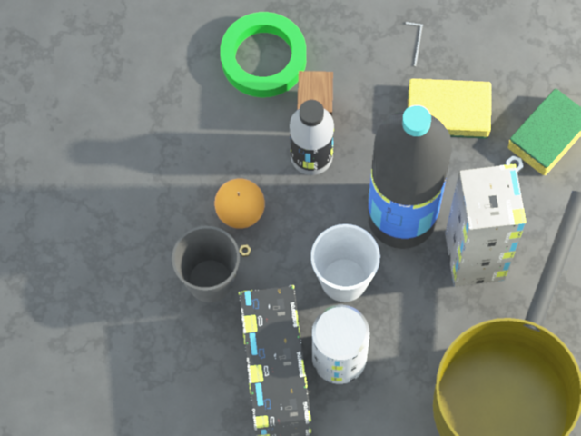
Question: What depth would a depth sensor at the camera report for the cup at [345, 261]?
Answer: 6.6ft

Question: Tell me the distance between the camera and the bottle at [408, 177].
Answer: 5.9ft

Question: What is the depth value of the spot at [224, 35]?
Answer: 6.9ft

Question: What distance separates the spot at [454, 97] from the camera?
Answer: 6.8ft

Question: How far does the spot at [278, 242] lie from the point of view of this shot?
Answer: 6.7ft

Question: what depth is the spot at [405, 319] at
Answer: 6.6ft

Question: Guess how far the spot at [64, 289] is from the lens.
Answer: 6.6ft

